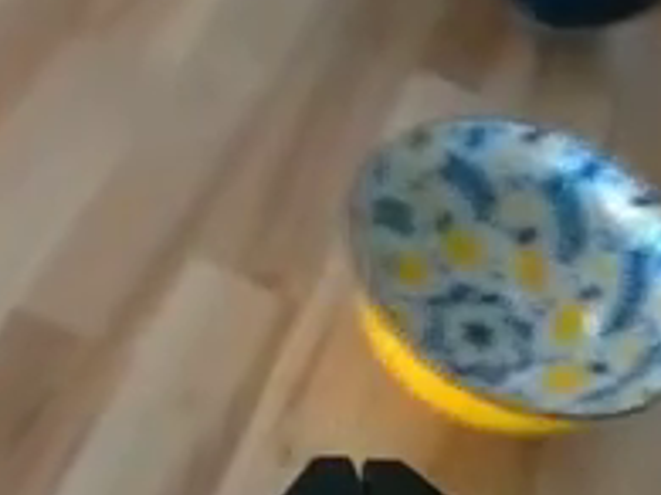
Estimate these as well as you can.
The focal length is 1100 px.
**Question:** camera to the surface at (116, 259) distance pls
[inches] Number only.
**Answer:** 15.2

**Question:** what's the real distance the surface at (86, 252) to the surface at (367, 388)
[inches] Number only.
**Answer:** 4.3

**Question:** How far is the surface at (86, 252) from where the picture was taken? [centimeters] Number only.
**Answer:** 38.5

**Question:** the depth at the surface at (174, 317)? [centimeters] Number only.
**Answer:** 37.7

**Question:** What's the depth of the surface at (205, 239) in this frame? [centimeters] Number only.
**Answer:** 40.2

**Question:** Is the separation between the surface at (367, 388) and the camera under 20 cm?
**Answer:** no

